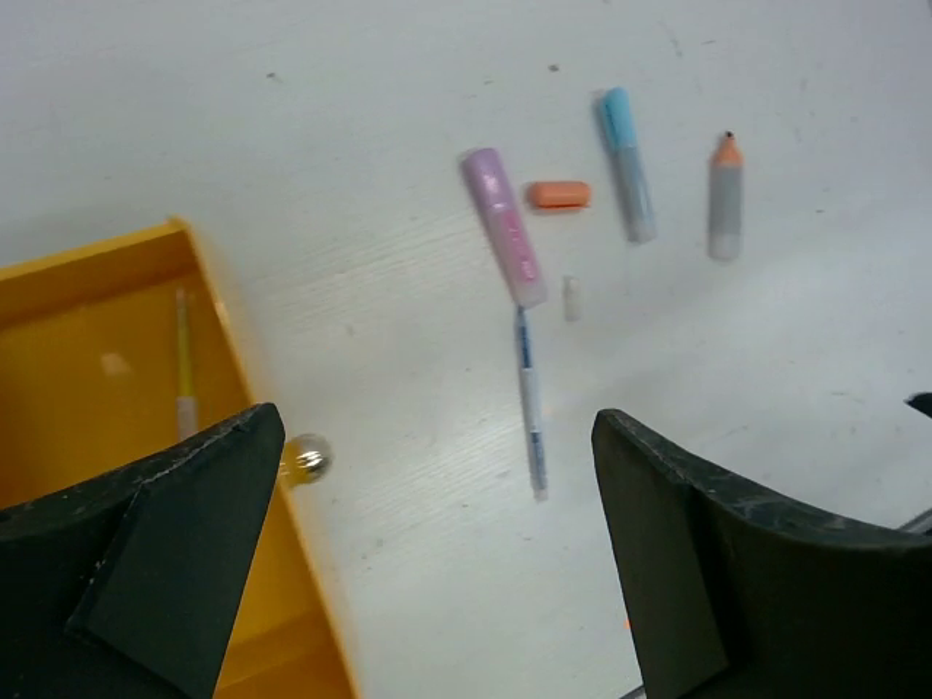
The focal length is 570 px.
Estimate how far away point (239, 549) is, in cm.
12.4
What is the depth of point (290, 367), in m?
0.389
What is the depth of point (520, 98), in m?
0.426
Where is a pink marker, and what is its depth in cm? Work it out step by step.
Pixel: (484, 168)
Edges: (477, 152), (534, 305)
Size in the image = sqrt((534 - 477)^2 + (305 - 152)^2) = 163 px
Physical size ≈ 11.6 cm
Distance from the camera = focal length * physical size / size in the image = 570 * 11.6 / 163 = 40.6 cm
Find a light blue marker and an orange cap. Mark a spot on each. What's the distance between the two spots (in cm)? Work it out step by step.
Light blue marker: at (616, 105), depth ≈ 42.6 cm
Orange cap: at (548, 195), depth ≈ 41.4 cm
Offset across the image ≈ 8.9 cm
Depth offset = 42.6 - 41.4 = 1.2 cm
Total distance = sqrt(offset across the image^2 + depth offset^2) = sqrt(8.9^2 + 1.2^2) = 9.0 cm
